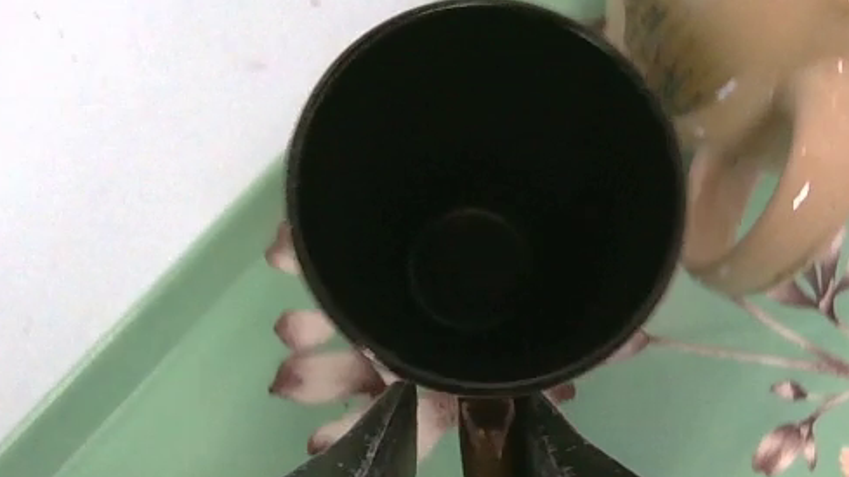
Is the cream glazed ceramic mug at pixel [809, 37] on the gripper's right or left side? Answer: Right
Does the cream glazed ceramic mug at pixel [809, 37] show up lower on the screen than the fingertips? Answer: No
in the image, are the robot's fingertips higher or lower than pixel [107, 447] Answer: Higher
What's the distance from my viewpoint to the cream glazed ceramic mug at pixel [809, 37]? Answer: 13.2 centimeters
